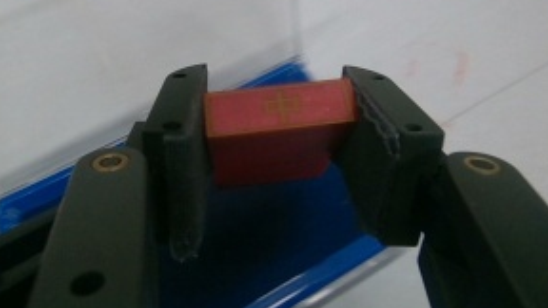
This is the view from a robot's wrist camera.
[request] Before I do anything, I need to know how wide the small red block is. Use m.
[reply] 0.034 m.
